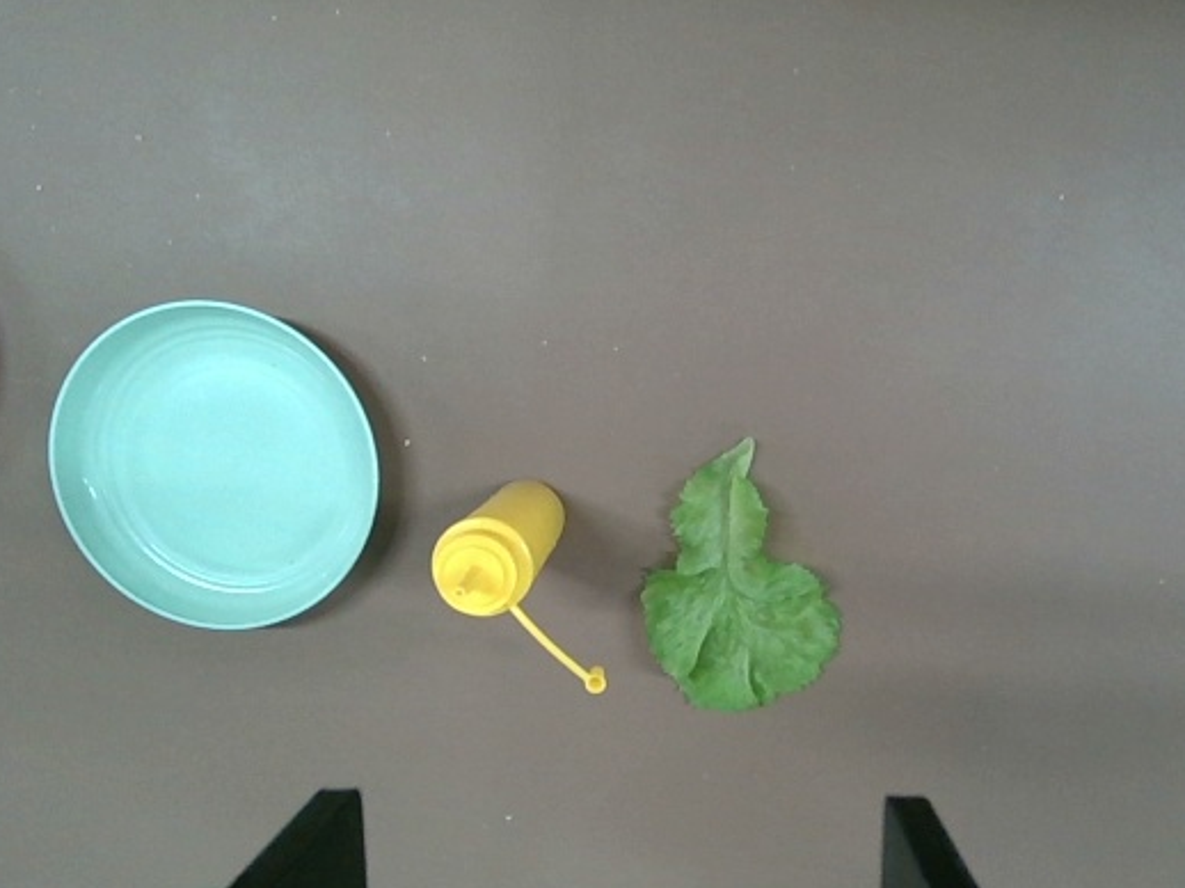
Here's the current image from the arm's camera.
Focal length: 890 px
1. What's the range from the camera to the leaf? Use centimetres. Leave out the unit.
55.1
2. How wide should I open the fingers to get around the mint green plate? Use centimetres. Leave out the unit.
19.6
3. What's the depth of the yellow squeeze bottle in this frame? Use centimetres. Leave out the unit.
40.4
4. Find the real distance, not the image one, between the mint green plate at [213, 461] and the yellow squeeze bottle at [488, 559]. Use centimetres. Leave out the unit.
25.2
